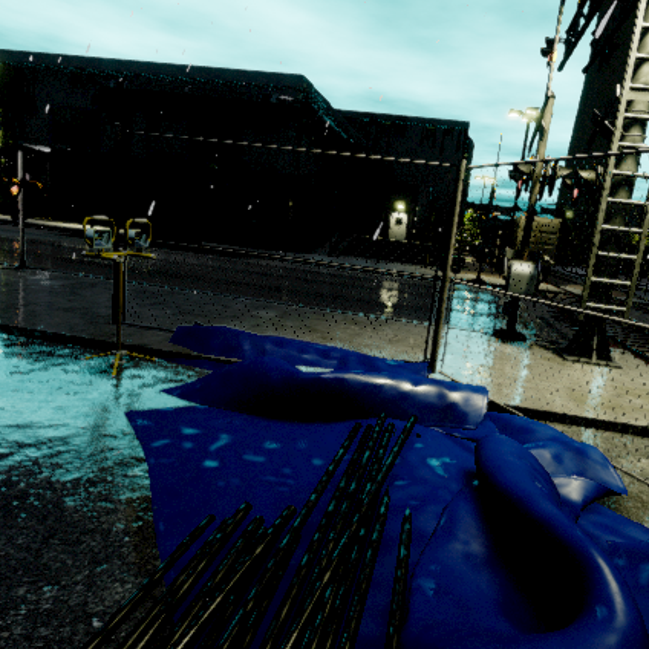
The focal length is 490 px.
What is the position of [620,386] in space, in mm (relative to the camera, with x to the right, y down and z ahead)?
(4822, 1015, 7383)

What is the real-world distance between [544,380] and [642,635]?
584 centimetres

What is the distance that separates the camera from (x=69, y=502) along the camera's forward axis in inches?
146

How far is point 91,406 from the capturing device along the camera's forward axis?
5.45 metres

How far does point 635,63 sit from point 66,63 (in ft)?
118

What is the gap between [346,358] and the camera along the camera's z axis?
714 centimetres

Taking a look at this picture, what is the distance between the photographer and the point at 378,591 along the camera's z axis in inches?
113

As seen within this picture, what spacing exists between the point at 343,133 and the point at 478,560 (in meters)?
39.2

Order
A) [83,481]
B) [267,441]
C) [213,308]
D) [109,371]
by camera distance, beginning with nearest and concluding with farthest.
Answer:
[83,481], [267,441], [109,371], [213,308]

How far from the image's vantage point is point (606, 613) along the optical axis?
2.03 meters

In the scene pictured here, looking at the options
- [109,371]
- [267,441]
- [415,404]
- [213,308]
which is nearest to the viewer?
[267,441]

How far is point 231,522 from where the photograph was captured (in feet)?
10.6

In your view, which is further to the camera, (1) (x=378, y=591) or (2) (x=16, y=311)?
(2) (x=16, y=311)

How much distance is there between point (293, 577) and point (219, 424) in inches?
95.0

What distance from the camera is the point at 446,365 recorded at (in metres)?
7.77

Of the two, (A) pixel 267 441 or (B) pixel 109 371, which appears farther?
(B) pixel 109 371

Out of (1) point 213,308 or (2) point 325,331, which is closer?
(2) point 325,331

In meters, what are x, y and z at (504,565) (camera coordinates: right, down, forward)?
(1.15, 1.54, 2.98)

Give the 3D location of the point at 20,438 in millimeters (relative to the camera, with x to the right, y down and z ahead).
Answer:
(-2601, 1002, 4645)

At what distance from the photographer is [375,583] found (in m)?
2.93

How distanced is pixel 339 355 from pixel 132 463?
3.47 metres

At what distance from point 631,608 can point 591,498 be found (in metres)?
1.97

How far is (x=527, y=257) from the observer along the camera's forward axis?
10264mm
